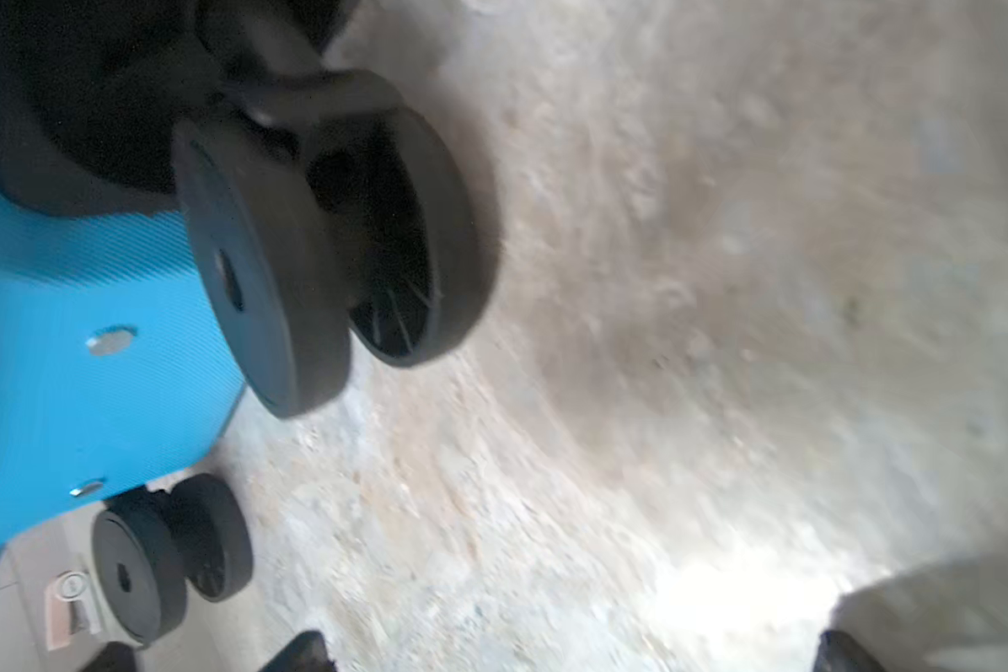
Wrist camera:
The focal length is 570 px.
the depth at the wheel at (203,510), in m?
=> 0.257 m
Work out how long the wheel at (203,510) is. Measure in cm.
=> 5.5 cm
